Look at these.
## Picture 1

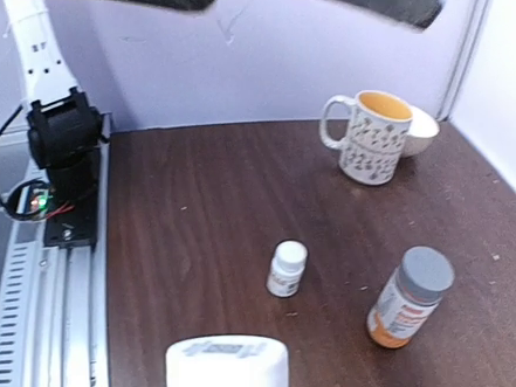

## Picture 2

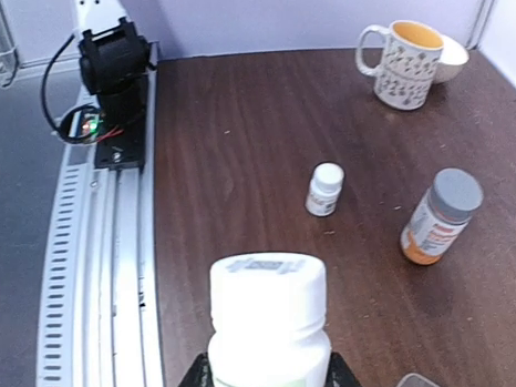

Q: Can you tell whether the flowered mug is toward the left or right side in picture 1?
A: right
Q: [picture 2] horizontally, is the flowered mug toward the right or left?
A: right
